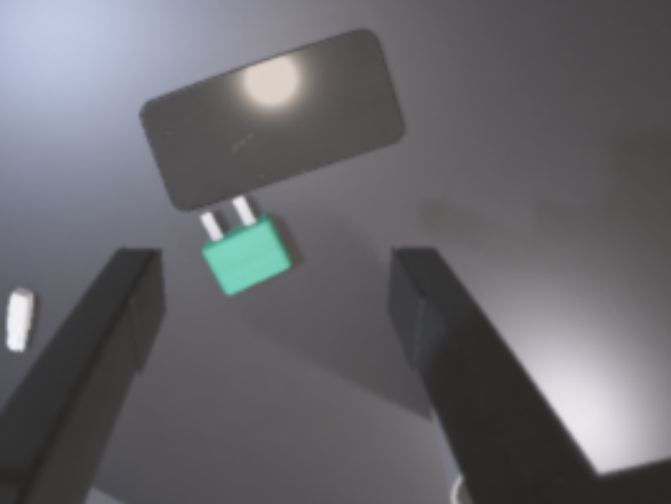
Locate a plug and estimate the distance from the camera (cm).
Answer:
(244,249), 33.0 cm

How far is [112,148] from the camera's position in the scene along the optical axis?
0.321 m

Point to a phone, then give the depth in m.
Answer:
(272, 120), 0.319 m

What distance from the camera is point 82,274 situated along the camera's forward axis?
34.5cm

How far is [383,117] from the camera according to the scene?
0.326m

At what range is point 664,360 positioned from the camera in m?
0.427

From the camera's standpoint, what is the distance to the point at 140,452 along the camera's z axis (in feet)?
1.301

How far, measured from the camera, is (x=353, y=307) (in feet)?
1.226

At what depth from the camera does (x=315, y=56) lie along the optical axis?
0.310 meters

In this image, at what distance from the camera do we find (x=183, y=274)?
0.353m
